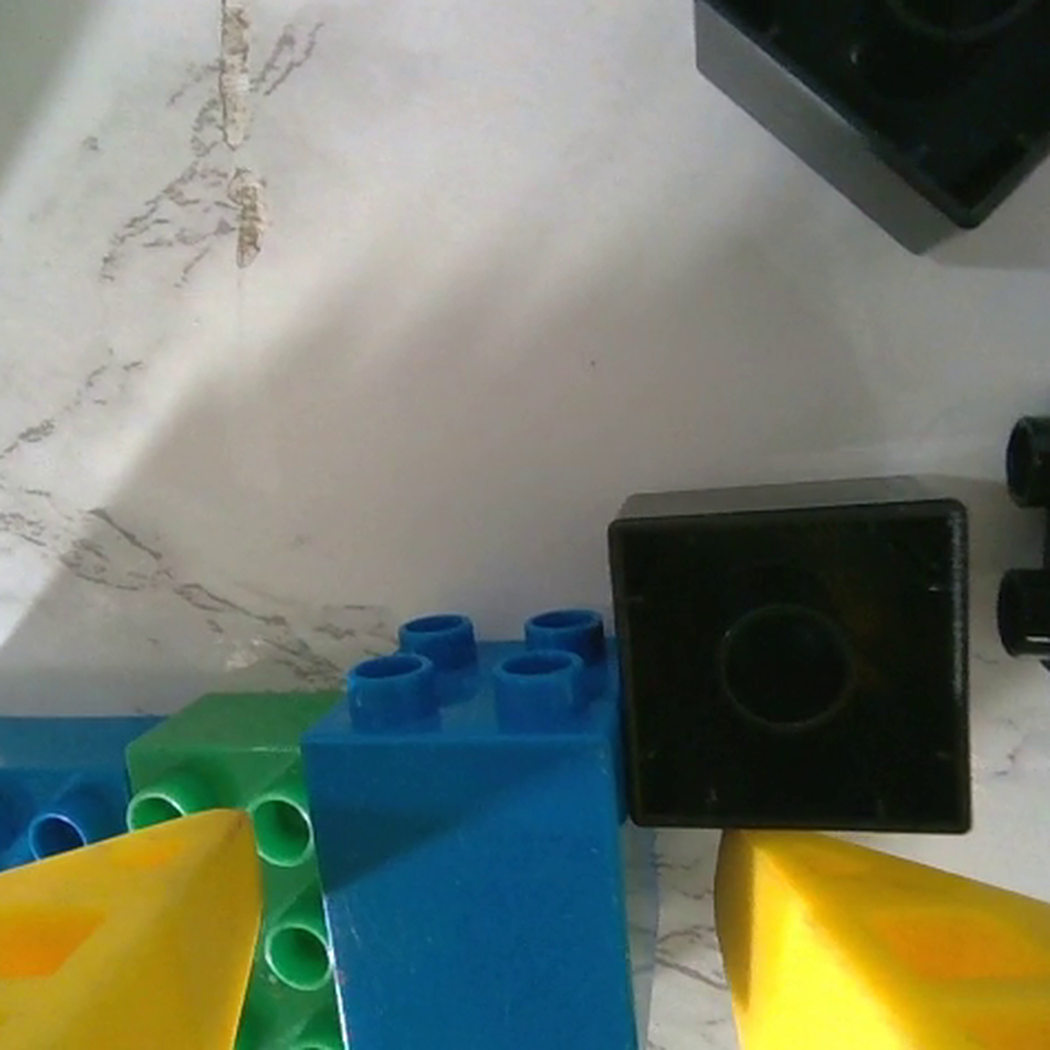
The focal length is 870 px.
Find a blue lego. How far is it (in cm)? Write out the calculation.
Location: (487, 867)
Edge pixels: (322, 862), (624, 819)
Apparent size = √((624 − 322)² + (862 − 819)²) = 305 px
Actual size ≈ 3.0 cm
Depth = focal length × actual size ÷ apparent size = 870 × 3.0 ÷ 305 = 8.6 cm
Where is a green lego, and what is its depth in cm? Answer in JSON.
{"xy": [226, 752], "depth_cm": 10.6}
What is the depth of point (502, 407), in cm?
10.8
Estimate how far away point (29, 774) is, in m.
0.12
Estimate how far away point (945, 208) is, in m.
0.07
